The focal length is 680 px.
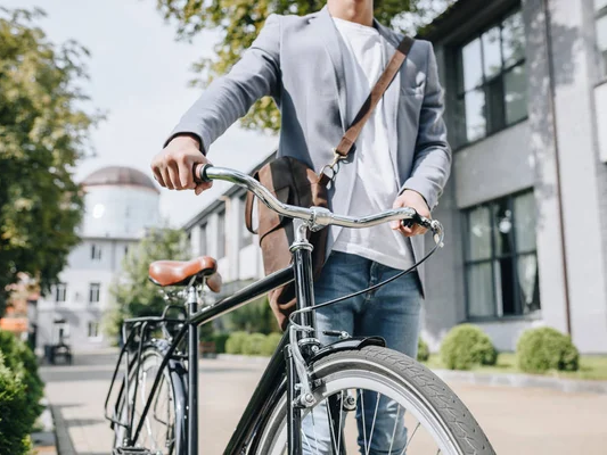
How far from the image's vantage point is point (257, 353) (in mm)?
23159

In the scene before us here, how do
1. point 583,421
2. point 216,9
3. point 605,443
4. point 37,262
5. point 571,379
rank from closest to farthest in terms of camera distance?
point 605,443 < point 583,421 < point 571,379 < point 216,9 < point 37,262

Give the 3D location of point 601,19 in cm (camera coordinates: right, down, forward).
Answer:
(550, -383, 1249)

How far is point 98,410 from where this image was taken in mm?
8881

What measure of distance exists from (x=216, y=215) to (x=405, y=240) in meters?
39.9

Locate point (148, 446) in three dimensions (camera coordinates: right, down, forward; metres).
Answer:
(-0.70, 1.00, 3.10)

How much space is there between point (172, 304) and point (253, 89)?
1.29 m

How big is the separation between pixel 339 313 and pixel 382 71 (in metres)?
0.81

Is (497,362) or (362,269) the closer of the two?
(362,269)

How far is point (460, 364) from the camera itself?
39.1ft

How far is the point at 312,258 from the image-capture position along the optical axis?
6.51ft

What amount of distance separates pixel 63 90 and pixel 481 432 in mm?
20832

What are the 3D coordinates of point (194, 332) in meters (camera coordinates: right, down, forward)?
(-0.41, 0.40, 2.56)

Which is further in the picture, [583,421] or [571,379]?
[571,379]

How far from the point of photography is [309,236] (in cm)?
196

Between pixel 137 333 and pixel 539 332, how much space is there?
8.56m

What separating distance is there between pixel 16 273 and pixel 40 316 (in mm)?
38609

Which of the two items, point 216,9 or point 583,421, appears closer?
point 583,421

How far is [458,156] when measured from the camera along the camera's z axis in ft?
54.5

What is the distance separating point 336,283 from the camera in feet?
6.67

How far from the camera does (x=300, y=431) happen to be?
1.69 metres

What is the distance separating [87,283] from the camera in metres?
58.2

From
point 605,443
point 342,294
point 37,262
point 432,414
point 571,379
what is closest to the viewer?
point 432,414
